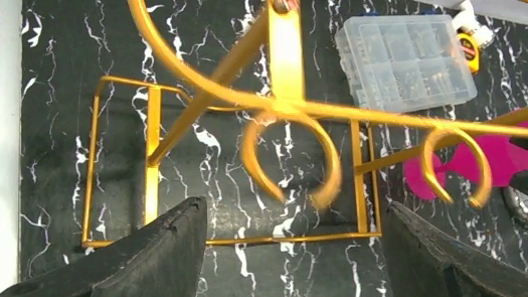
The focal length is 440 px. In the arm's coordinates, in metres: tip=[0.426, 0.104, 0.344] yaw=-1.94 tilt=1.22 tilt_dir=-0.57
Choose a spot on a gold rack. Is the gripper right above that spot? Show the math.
Gold rack: at (276, 29)
Where the gripper would land: (139, 259)
Error right in the picture ≈ -0.011 m, ignoring height (the point only appears right of the landing spot because of the viewpoint)
Error up in the picture ≈ 0.060 m
Picture right, in the arm's axes = (cos(yaw), sin(yaw)) = (cos(-1.94), sin(-1.94)) = (-0.361, -0.933)
Picture up, in the arm's axes = (-sin(yaw), cos(yaw)) = (0.933, -0.361)
Move = error right × picture right + error up × picture up = -0.011 × (-0.361, -0.933) + 0.060 × (0.933, -0.361) = (0.060, -0.011) m
Goal = tip + move = (0.426, 0.104) + (0.060, -0.011) = (0.486, 0.093) m
Distance to move = √(0.060² + (-0.011)²) = 0.061 m
Lined up (within 0.02 m)? 0.061 ≥ 0.02, so no
